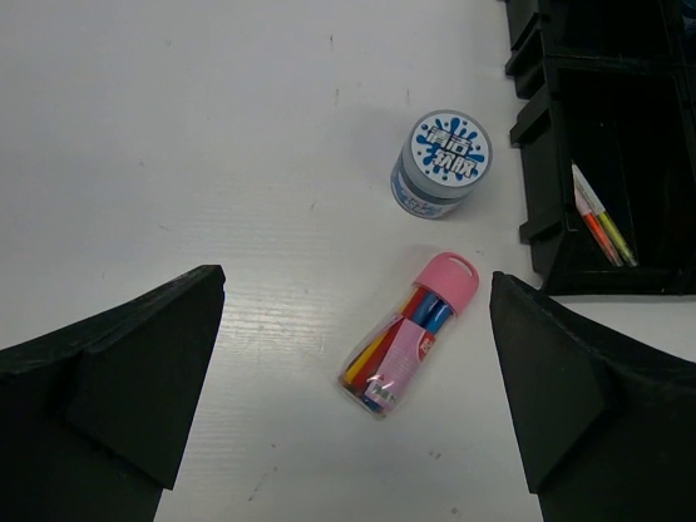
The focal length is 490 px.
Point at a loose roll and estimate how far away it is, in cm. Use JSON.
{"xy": [443, 161], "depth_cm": 35.3}
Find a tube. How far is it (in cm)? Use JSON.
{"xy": [413, 335], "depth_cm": 34.2}
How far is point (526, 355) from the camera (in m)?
0.113
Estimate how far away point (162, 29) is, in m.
0.428
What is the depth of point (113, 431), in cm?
8.9
